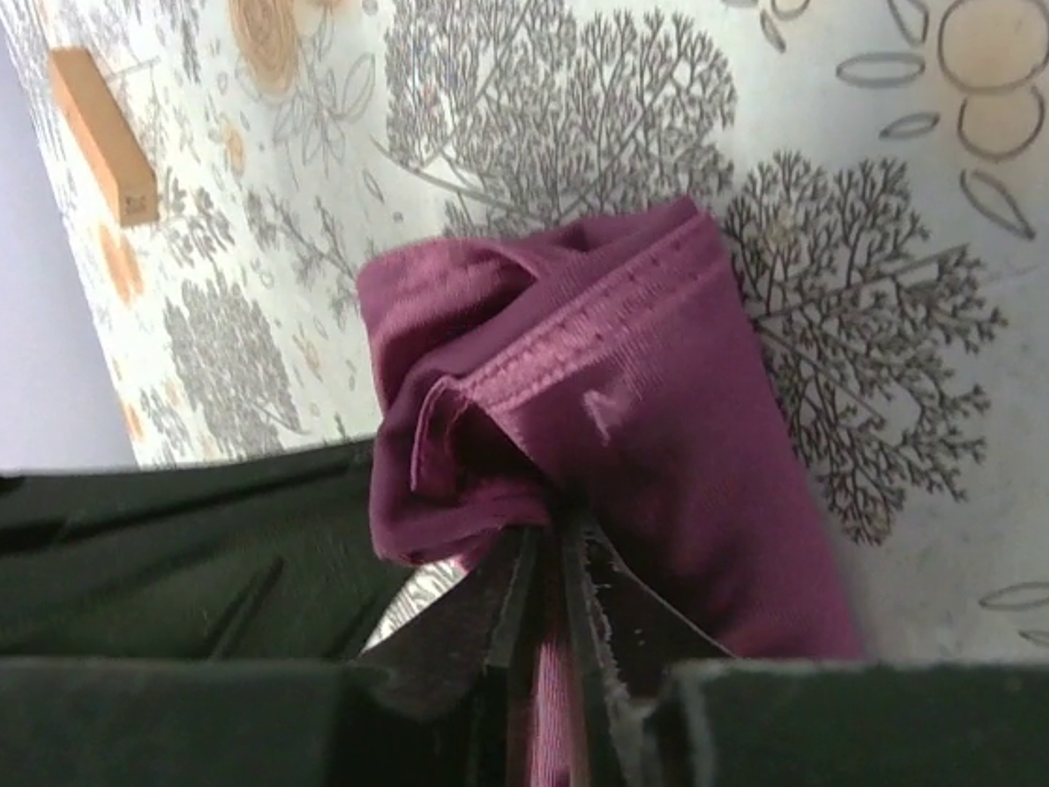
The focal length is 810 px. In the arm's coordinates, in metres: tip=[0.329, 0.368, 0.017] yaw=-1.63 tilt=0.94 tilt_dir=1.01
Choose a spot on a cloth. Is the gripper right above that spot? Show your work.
Cloth: at (567, 359)
Spot straight below the gripper: (596, 504)
Offset right in the image ~ 0.021 m (measured parallel to the ground, though from here the point appears left of the landing spot)
Offset up in the image ~ 0.042 m
Image right, in the arm's axes = (cos(yaw), sin(yaw)) = (cos(-1.63), sin(-1.63)) = (-0.059, -0.998)
Image up, in the arm's axes = (-sin(yaw), cos(yaw)) = (0.998, -0.059)
Move = offset right * image right + offset up * image up = 0.021 * (-0.059, -0.998) + 0.042 * (0.998, -0.059) = (0.041, -0.023) m
New position = tip + move = (0.329, 0.368) + (0.041, -0.023) = (0.370, 0.345) m
Length of the move = sqrt(0.041**2 + (-0.023)**2) = 0.047 m
Lined up (within 0.02 m)? 0.047 >= 0.02, so no
